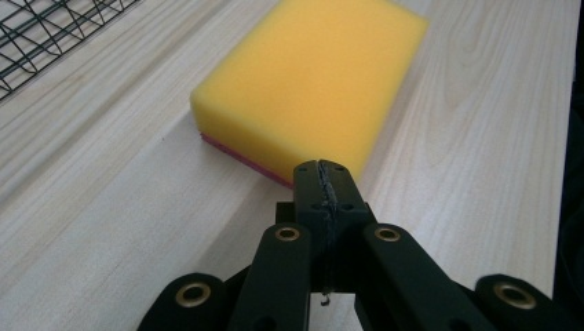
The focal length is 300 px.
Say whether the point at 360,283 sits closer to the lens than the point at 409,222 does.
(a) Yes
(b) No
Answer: a
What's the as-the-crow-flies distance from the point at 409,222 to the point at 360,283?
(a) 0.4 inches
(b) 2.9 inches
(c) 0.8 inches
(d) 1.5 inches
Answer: b
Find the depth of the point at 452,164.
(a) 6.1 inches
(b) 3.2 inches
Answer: a
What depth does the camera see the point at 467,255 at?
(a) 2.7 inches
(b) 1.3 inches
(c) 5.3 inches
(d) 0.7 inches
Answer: c
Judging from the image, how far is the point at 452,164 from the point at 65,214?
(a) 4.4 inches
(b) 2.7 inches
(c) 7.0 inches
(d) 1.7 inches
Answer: c
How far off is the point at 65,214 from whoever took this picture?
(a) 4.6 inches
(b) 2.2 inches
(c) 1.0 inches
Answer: a
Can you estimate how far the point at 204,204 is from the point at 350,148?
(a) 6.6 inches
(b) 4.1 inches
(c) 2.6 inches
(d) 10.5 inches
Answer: c
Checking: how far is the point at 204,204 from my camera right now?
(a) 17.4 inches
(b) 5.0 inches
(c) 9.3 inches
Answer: b
